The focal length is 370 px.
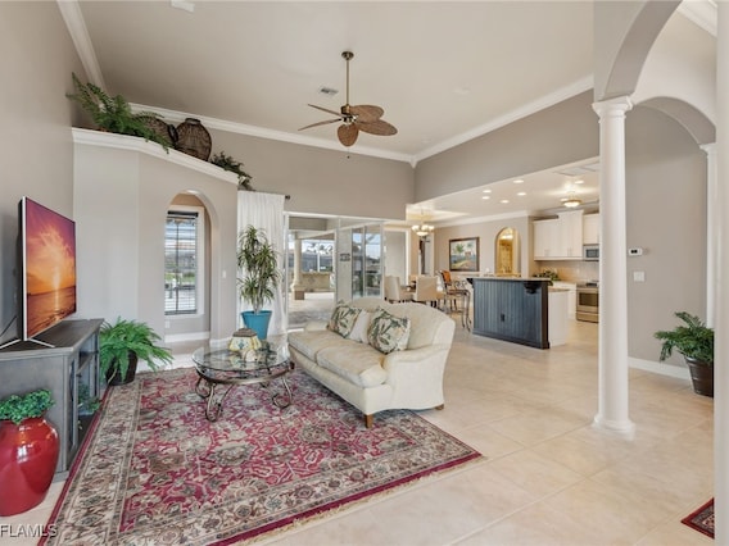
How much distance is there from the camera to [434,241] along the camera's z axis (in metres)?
13.1

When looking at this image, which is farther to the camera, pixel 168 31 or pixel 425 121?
pixel 425 121

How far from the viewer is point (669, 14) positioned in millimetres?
2316

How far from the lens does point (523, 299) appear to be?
5.95 m

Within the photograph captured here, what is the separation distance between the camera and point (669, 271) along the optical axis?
13.9 feet

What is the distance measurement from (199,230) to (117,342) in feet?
9.96

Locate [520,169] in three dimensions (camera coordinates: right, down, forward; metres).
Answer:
(2.48, -1.64, 5.77)

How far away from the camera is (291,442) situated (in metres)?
2.74

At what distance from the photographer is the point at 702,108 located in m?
3.39

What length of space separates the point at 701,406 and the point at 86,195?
6582mm

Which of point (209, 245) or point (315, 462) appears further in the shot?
point (209, 245)

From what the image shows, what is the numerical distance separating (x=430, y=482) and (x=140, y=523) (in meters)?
1.55

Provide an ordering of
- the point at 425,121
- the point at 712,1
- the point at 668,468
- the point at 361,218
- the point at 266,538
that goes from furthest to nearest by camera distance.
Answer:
1. the point at 361,218
2. the point at 425,121
3. the point at 712,1
4. the point at 668,468
5. the point at 266,538

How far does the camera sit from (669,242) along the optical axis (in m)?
4.23

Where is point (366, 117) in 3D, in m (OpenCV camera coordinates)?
(0.03, -1.62, 3.86)

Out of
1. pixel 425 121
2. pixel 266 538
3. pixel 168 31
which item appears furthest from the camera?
pixel 425 121

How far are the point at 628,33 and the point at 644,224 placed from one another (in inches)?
109

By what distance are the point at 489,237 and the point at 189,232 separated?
8.05 m

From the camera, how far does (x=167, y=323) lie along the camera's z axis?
6.29 meters

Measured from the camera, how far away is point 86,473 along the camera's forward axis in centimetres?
238

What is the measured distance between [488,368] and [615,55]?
3.48m

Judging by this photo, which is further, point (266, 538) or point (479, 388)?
point (479, 388)

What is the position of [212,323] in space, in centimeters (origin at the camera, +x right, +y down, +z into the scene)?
(-246, 82, 612)
